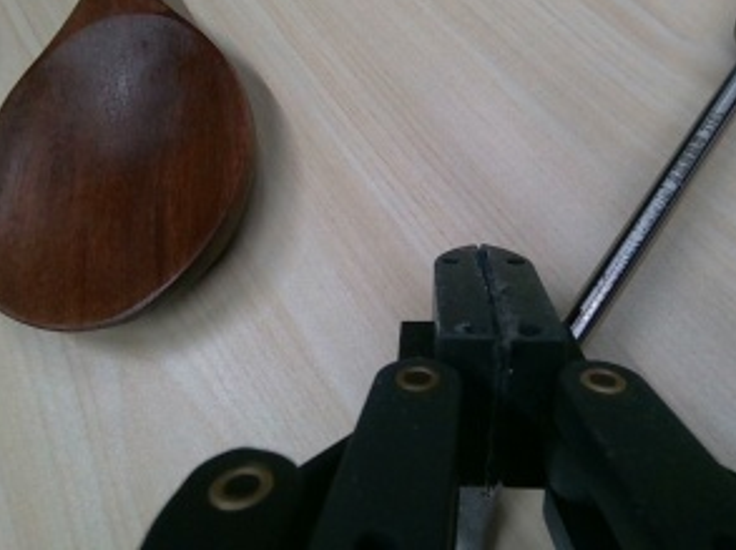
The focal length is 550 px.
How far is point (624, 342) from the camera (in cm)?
11.6
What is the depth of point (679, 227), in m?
0.124
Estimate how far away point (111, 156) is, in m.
0.141
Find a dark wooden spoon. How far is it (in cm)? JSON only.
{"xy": [116, 167], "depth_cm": 13.9}
